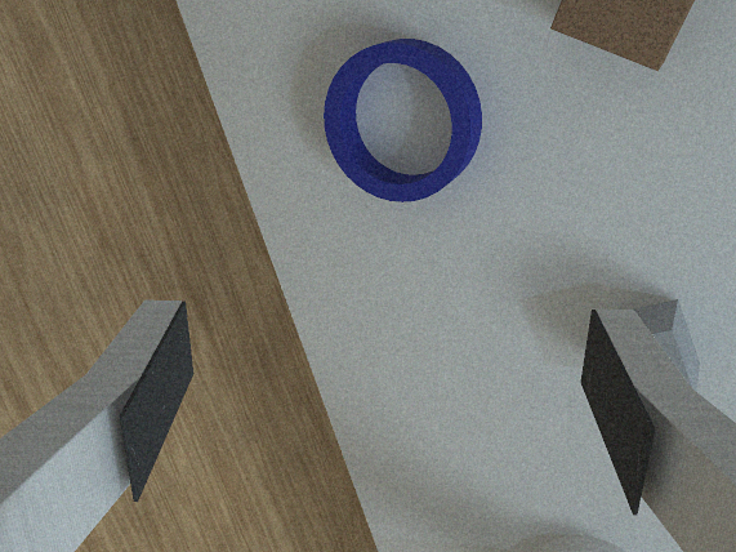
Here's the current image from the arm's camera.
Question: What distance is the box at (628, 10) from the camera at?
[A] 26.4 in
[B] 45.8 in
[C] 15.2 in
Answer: C

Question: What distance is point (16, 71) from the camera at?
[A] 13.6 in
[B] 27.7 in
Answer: B

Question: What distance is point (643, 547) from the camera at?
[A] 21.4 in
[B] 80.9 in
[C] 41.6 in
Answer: A

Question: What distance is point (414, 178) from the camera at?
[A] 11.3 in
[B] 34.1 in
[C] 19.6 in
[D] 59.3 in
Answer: C

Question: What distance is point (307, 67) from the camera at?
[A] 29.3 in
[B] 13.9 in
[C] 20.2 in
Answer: C

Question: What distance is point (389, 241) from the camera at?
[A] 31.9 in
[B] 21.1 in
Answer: B

